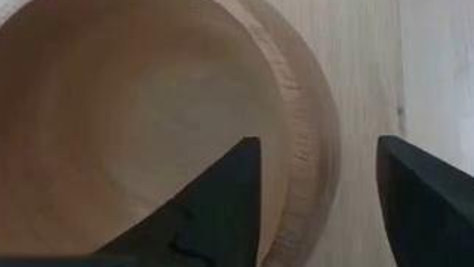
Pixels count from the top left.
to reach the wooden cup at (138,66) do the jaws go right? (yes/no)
no

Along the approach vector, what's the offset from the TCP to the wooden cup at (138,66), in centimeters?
4.1

